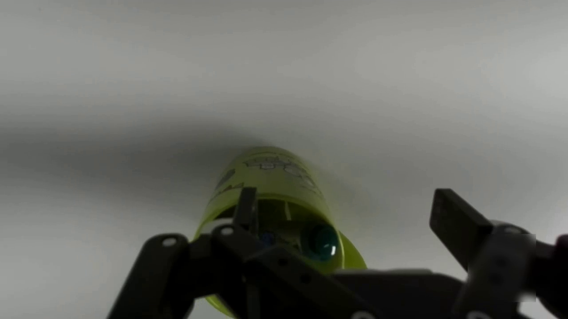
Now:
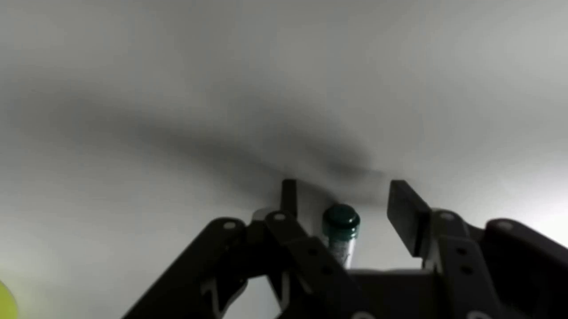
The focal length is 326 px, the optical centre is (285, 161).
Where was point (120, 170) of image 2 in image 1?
[405, 115]
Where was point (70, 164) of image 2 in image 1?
[379, 112]
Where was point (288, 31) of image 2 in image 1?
[513, 24]
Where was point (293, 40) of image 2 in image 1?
[514, 29]
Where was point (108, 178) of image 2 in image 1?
[397, 120]
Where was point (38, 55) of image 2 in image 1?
[384, 47]
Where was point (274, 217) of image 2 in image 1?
on the gripper
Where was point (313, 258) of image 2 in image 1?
on the gripper
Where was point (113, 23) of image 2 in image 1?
[425, 27]
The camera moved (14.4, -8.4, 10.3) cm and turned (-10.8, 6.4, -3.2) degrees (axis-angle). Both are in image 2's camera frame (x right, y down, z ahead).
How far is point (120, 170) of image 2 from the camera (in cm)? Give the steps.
In image 1: (405, 115)
Lens distortion: small
Without the rotation = (405, 115) rotated by (10.8, -6.4, 3.2) degrees = (373, 59)
Shift in x = 373 - 120 = 253 px
Pixels from centre = 373 - 285 = 88 px
Depth = (focal length · move right - pixels from centre · move ahead) / shift = (326 · 14.4 - 88 · 10.3) / 253 = (4694.4 - 906.4) / 253 = 3788 / 253 = 15.0 cm
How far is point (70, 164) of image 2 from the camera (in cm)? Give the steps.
In image 1: (379, 112)
Lens distortion: small
Without the rotation = (379, 112) rotated by (10.8, -6.4, 3.2) degrees = (348, 53)
Shift in x = 348 - 70 = 278 px
Pixels from centre = 348 - 285 = 63 px
Depth = (focal length · move right - pixels from centre · move ahead) / shift = (326 · 14.4 - 63 · 10.3) / 278 = (4694.4 - 648.9) / 278 = 4045.5 / 278 = 14.6 cm
